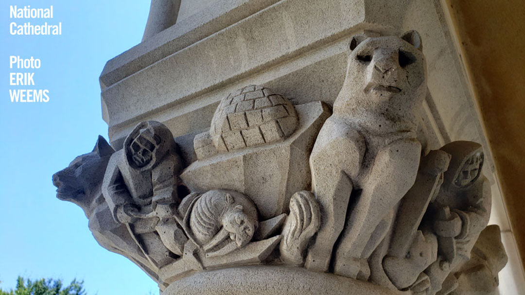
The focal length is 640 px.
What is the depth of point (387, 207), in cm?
117.6
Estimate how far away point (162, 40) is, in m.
1.62
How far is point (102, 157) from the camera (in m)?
1.56
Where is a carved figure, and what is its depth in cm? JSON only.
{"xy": [368, 150], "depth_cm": 115.2}
